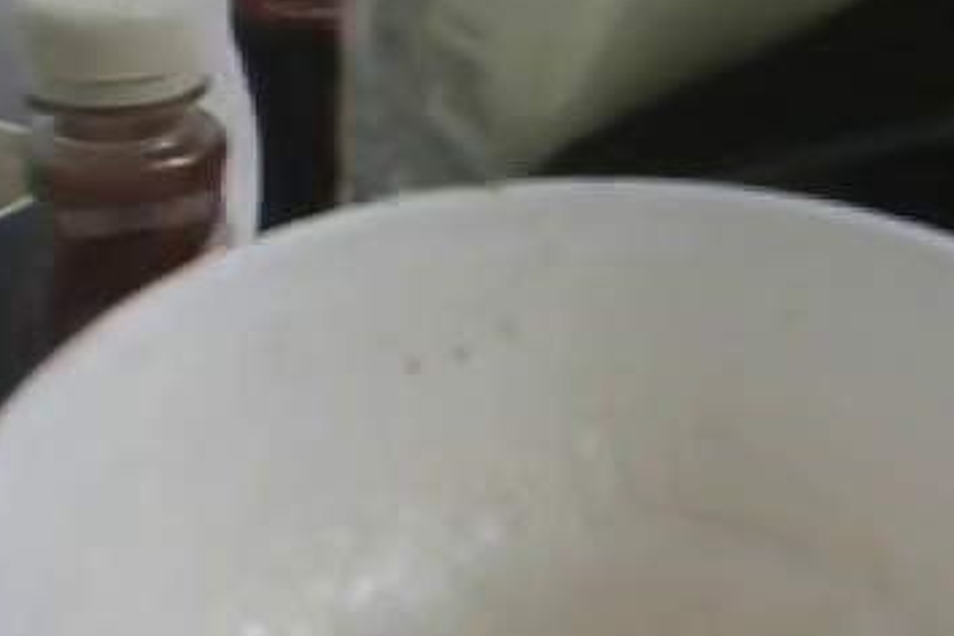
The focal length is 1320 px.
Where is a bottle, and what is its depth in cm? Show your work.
Location: (125, 154)
Edges: (29, 160), (225, 140)
Size in the image = √((225 − 29)² + (160 − 140)²) = 197 px
True size ≈ 3.4 cm
Distance from the camera = focal length × true size / size in the image = 1320 × 3.4 / 197 = 22.8 cm
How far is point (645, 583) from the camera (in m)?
0.105
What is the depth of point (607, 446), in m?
0.102
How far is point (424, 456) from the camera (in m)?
0.098
